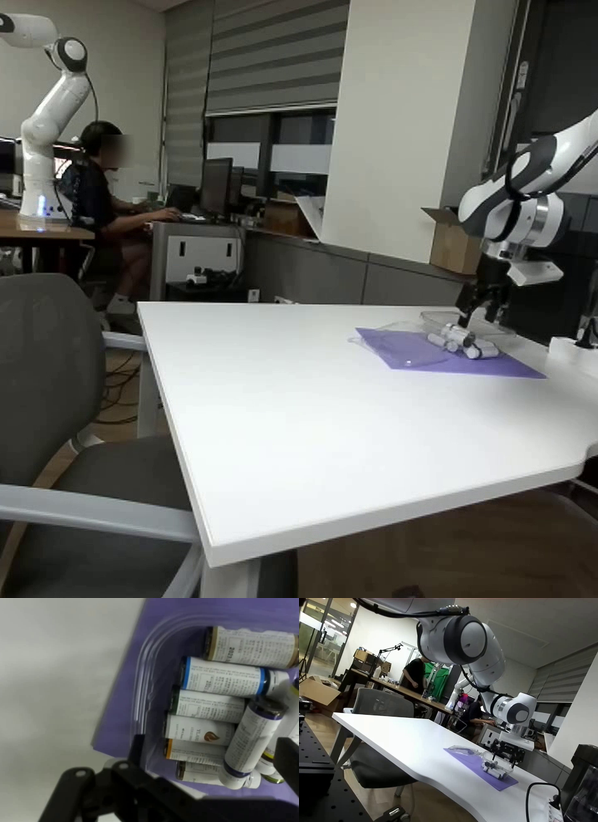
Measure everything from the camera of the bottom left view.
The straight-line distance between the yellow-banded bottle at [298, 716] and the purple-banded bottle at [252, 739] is 0.033 m.
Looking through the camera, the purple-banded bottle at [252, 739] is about 0.168 m away.
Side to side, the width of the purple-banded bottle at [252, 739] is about 0.023 m.
